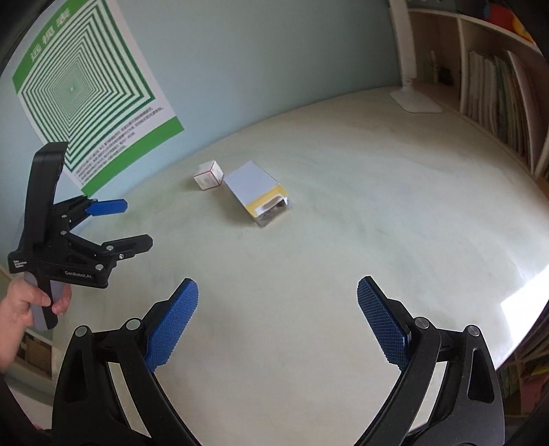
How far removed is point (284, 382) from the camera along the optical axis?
170 millimetres

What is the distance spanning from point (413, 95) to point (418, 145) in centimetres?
25.1

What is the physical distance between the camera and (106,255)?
0.128m

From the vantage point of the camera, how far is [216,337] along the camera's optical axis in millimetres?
221

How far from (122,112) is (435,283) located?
75.9cm

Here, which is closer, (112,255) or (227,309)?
(112,255)

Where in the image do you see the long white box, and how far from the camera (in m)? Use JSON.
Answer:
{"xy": [256, 192], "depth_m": 0.298}

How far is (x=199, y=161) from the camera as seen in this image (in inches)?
19.78

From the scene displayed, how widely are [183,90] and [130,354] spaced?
1.920 ft

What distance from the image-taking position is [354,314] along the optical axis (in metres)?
0.193

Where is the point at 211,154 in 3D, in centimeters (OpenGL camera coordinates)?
(-17.0, 17.7, -50.4)

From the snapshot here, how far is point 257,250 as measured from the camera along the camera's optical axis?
28.1 cm

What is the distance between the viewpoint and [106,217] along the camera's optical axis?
1.792 feet

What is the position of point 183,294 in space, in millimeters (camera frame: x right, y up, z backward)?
(-48, -36, -95)

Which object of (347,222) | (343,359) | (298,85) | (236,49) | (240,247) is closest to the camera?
(343,359)

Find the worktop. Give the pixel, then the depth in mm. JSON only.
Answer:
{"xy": [377, 223], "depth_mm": 248}

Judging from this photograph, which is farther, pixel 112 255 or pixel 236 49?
pixel 236 49

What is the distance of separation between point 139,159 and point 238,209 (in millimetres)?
446

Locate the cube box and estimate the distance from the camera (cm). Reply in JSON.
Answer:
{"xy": [208, 175], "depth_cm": 38.2}

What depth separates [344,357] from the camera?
0.169 m

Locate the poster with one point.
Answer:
(86, 89)
